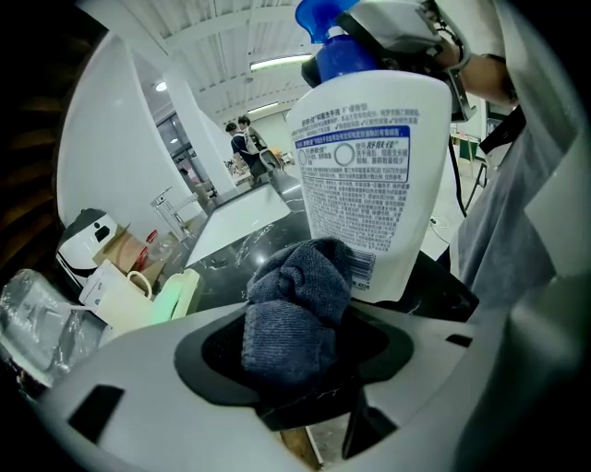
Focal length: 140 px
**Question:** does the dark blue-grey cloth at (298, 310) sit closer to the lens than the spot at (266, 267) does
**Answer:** Yes.

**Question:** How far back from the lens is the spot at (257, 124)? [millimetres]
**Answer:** Approximately 4172 millimetres.

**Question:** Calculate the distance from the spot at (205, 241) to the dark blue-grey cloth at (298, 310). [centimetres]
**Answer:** Approximately 40.6 centimetres.

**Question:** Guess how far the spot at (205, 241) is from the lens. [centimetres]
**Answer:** Approximately 36.9 centimetres.

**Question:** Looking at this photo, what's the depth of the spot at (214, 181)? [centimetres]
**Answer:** Approximately 163.9 centimetres.

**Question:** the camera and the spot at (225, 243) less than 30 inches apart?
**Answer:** Yes.

